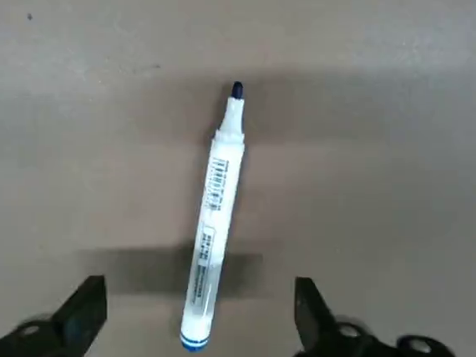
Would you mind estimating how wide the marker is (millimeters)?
15 mm
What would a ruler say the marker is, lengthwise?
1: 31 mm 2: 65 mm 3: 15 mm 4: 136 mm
4: 136 mm
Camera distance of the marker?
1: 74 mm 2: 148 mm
2: 148 mm
